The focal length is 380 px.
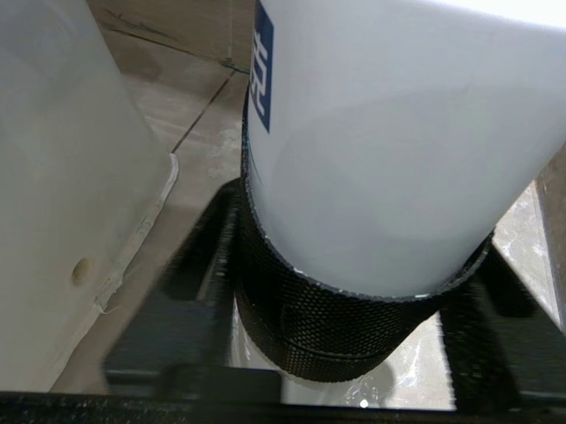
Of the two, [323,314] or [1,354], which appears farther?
[1,354]

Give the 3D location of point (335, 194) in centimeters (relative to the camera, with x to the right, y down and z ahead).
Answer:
(0.8, -0.3, 6.1)

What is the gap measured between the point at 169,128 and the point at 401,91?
0.291 metres

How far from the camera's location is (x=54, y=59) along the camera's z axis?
0.547ft

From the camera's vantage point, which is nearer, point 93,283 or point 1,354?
point 1,354

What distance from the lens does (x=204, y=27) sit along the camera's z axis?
0.377 metres

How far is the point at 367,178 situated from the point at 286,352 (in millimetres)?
60

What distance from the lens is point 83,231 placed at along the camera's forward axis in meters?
0.215

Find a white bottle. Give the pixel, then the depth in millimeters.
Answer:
(379, 148), 53 millimeters

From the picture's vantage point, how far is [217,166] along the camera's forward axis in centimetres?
29.4

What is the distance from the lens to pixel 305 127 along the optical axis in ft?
0.186

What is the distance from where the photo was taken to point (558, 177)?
1.018 ft

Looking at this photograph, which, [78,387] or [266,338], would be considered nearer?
[266,338]

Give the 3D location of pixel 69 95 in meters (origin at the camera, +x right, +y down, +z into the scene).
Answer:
(-0.100, -0.055, 0.181)

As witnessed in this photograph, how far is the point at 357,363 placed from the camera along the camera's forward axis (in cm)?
9.5

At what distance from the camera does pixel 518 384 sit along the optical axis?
0.063m

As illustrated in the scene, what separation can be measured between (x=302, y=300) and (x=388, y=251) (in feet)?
0.074
